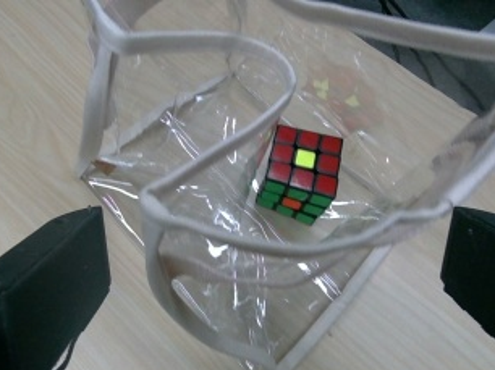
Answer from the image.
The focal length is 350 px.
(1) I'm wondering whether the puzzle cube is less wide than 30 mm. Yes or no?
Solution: No
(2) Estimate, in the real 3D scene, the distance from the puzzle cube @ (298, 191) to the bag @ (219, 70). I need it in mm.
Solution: 197 mm
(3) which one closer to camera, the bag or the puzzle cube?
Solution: The puzzle cube
